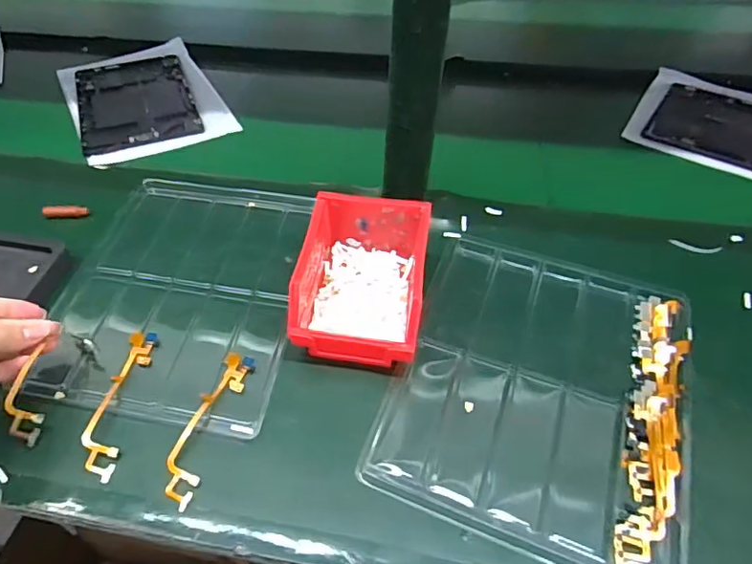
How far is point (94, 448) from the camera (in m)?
0.426
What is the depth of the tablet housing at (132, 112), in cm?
75.9
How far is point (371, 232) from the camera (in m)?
0.436
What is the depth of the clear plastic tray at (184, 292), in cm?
51.3
